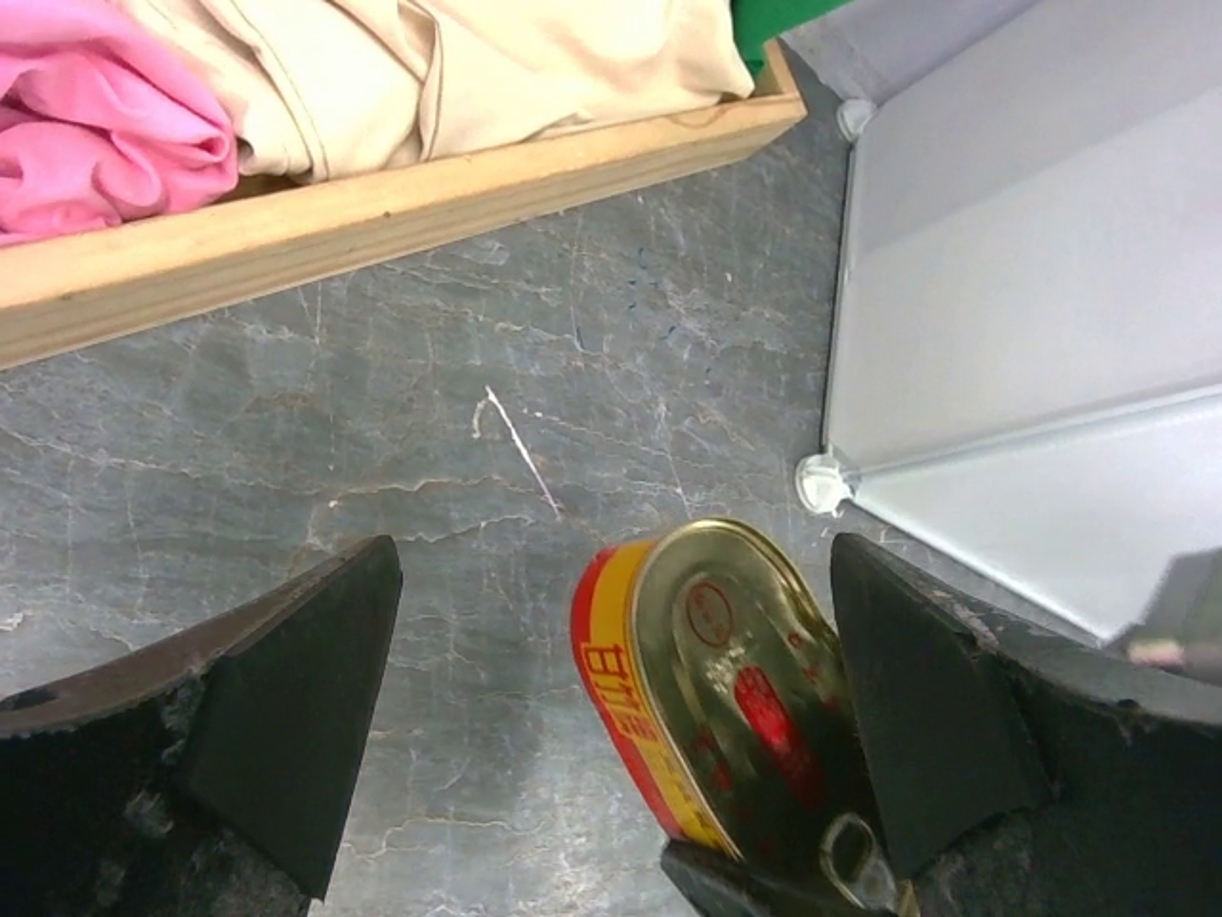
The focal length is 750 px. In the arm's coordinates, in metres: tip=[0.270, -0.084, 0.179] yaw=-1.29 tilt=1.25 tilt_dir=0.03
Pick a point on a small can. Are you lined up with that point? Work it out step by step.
Small can: at (707, 650)
Going straight down, the gripper lands at: (340, 613)
Offset right in the picture ≈ 0.067 m
Offset up in the picture ≈ -0.016 m
Picture right, in the arm's axes = (cos(yaw), sin(yaw)) = (cos(-1.29), sin(-1.29)) = (0.277, -0.961)
Picture up, in the arm's axes = (-sin(yaw), cos(yaw)) = (0.961, 0.277)
Move = offset right × picture right + offset up × picture up = 0.067 × (0.277, -0.961) + (-0.016) × (0.961, 0.277) = (0.003, -0.069) m
Goal = tip + move = (0.270, -0.084) + (0.003, -0.069) = (0.273, -0.153) m
Length of the move = √(0.003² + (-0.069)²) = 0.069 m
Lined up (within 0.02 m)? 0.069 ≥ 0.02, so no
